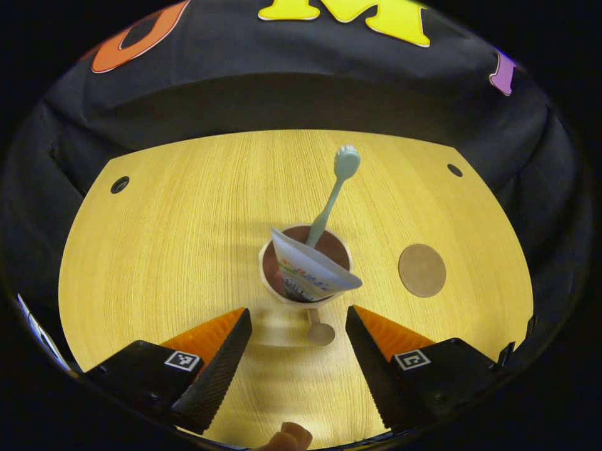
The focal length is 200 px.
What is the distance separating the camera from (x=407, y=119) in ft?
1.332

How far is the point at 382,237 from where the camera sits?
0.308 metres

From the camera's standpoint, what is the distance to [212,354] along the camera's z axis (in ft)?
0.249

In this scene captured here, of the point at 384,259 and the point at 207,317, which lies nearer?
the point at 207,317

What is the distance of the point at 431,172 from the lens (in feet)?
1.409

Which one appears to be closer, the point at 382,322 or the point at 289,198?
the point at 382,322

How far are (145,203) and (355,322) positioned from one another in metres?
0.412

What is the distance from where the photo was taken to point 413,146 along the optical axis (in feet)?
1.619

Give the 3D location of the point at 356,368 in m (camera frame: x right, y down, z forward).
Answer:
(0.074, 0.214, 0.195)

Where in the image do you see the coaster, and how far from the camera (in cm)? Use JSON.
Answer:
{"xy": [421, 270], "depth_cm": 27.6}

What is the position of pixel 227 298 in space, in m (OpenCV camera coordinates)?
(-0.097, 0.109, 0.237)

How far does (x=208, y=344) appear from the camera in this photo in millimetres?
86

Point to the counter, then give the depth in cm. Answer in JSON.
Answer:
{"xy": [179, 238], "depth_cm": 27.7}

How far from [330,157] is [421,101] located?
1.002 feet

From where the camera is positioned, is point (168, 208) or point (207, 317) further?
point (168, 208)

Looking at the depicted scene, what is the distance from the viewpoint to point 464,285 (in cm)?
26.1

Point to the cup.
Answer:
(276, 272)

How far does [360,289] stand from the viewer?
0.258 metres

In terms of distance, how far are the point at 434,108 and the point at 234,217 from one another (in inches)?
22.46

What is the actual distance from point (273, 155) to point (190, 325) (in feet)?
1.272
